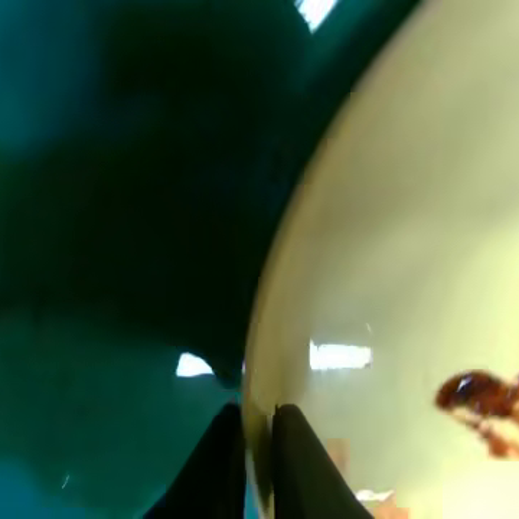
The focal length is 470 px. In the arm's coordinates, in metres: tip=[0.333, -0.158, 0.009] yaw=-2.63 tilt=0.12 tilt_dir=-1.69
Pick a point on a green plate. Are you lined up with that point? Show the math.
Green plate: at (489, 188)
Going straight down, the gripper lands at: (251, 384)
Offset right in the picture ≈ 0.047 m
Offset up in the picture ≈ 0.046 m
Picture right, in the arm's axes = (cos(yaw), sin(yaw)) = (cos(-2.63), sin(-2.63)) = (-0.872, -0.490)
Picture up, in the arm's axes = (-sin(yaw), cos(yaw)) = (0.490, -0.872)
Move = offset right · picture right + offset up · picture up = 0.047 · (-0.872, -0.490) + 0.046 · (0.490, -0.872) = (-0.018, -0.063) m
New position = tip + move = (0.333, -0.158) + (-0.018, -0.063) = (0.315, -0.221) m
Length of the move = √((-0.018)² + (-0.063)²) = 0.066 m
Lined up (within 0.02 m)? 0.066 ≥ 0.02, so no
